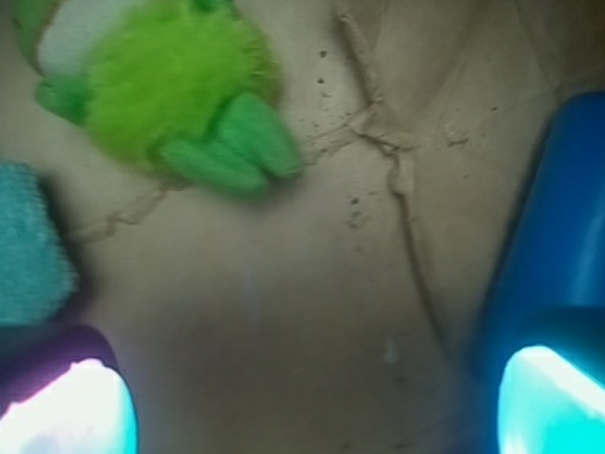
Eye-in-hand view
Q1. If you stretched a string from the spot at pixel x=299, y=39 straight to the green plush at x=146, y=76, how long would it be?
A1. 5.4 cm.

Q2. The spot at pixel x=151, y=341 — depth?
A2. 13.9 cm.

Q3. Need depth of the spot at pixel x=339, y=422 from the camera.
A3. 14.3 cm.

